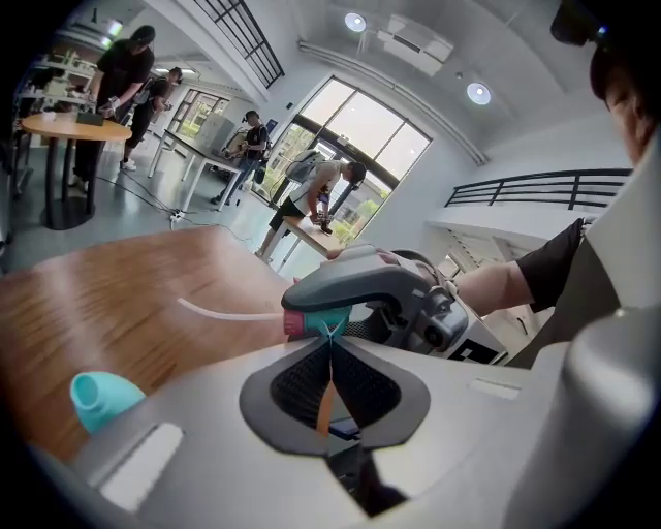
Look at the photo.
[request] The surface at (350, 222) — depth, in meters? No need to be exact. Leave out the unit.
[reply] 4.09
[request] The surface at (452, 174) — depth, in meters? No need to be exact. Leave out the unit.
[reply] 3.15
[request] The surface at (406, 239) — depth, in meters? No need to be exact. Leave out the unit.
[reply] 3.73
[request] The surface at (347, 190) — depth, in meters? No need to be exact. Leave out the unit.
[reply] 3.86
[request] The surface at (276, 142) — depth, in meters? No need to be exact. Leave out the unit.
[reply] 3.61
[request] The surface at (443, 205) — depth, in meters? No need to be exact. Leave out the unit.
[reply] 3.40
